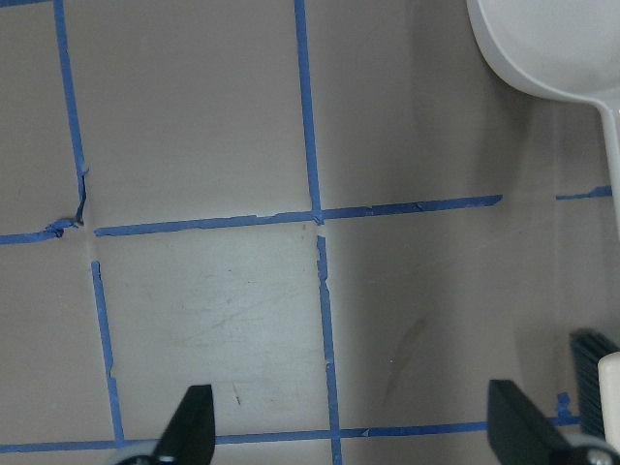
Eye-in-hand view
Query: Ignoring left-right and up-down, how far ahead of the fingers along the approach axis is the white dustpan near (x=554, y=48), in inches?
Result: 11.2 in
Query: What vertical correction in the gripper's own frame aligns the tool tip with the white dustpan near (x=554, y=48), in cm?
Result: up: 20.4 cm
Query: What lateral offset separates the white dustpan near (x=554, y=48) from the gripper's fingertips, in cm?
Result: right: 21.7 cm
